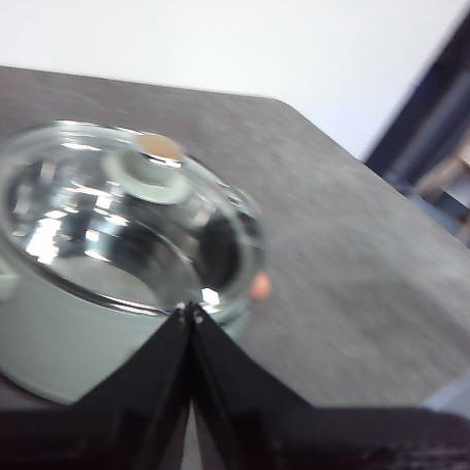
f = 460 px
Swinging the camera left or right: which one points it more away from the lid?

Right.

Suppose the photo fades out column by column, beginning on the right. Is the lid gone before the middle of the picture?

No.

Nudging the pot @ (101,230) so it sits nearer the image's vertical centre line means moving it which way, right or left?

Right.

